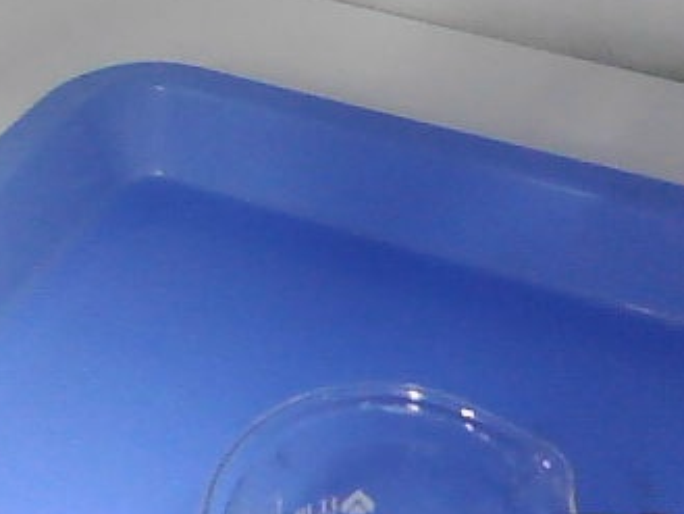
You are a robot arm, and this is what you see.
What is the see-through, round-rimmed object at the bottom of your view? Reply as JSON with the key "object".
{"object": "clear beaker"}

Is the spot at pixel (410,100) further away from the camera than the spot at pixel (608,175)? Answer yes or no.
yes

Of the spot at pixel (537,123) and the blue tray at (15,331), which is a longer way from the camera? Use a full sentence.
Of the spot at pixel (537,123) and the blue tray at (15,331), the one sitting further away is the spot at pixel (537,123).

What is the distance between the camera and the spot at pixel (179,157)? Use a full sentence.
The estimated depth of the spot at pixel (179,157) from the camera is 330 millimetres.

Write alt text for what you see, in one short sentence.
A clear, round-rimmed container sits in a blue tray on a pale surface.

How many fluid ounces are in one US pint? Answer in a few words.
16 US fluid ounces.

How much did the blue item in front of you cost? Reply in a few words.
I can't tell from the photo.

